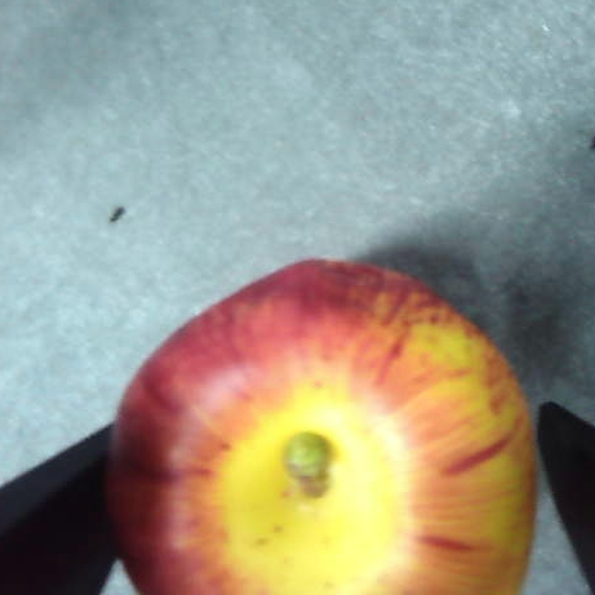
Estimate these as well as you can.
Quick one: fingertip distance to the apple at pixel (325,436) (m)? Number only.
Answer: 0.042
